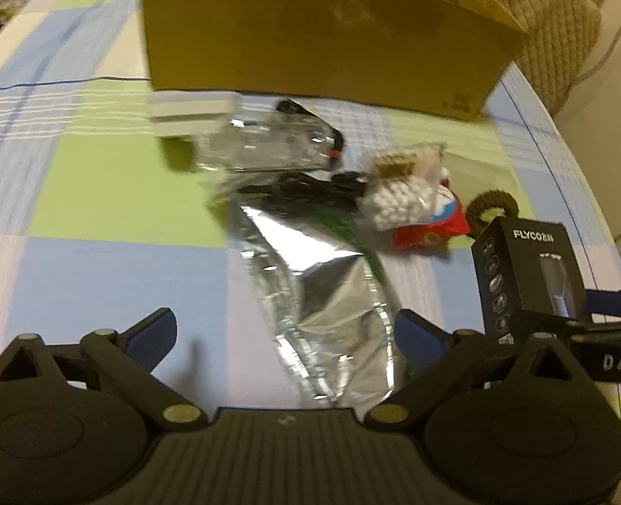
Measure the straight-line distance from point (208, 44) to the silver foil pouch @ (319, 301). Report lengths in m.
Close to 0.211 metres.
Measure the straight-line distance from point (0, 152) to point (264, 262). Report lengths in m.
Close to 0.254 metres.
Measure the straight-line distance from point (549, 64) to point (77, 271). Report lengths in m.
Close to 1.076 metres.
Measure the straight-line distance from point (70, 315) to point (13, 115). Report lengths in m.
Close to 0.216 metres.
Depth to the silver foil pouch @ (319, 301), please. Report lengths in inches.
The silver foil pouch @ (319, 301) sits about 7.3 inches away.
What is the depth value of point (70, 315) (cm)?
17.7 centimetres or so.
